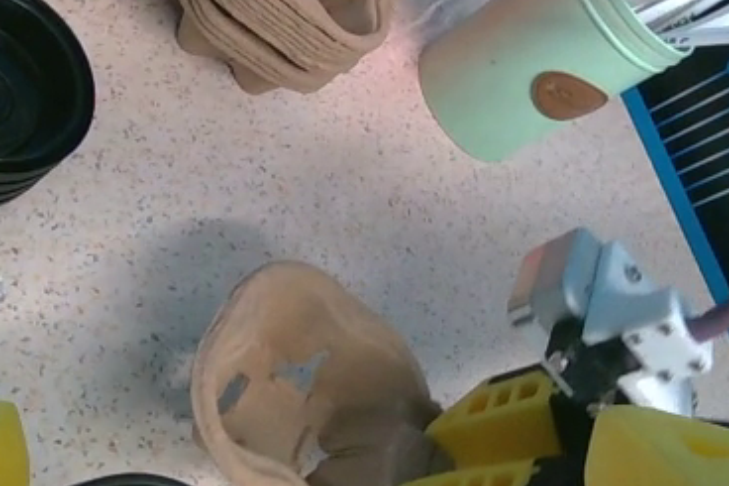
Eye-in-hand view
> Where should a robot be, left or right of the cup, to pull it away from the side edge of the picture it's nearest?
left
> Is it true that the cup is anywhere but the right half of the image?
no
